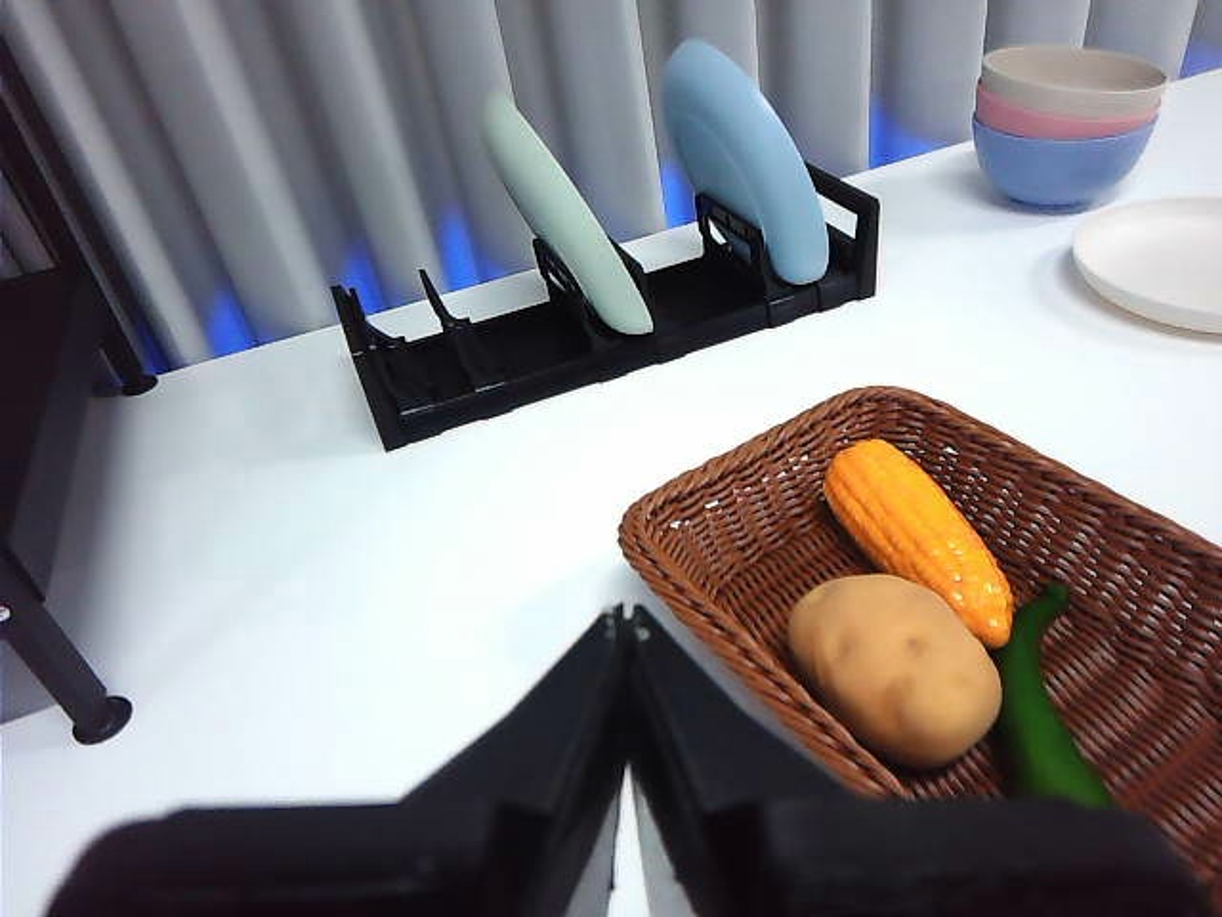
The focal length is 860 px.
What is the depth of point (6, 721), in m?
0.458
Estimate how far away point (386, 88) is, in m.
0.708
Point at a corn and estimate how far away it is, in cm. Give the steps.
Position in the image: (917, 537)
Endpoints: (837, 455), (1009, 626)
Size in the image = sqrt((1009 - 837)^2 + (626 - 455)^2) = 243 px
Physical size ≈ 11.9 cm
Distance = focal length * physical size / size in the image = 860 * 11.9 / 243 = 42.1 cm
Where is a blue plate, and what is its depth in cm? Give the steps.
Position in the image: (745, 161)
Endpoints: (670, 56), (822, 276)
Size in the image = sqrt((822 - 670)^2 + (276 - 56)^2) = 267 px
Physical size ≈ 19.3 cm
Distance = focal length * physical size / size in the image = 860 * 19.3 / 267 = 62.2 cm
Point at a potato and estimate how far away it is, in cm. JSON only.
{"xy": [896, 669], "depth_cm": 33.2}
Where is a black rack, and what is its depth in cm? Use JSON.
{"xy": [501, 352], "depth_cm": 66.8}
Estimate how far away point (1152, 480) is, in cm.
49.3
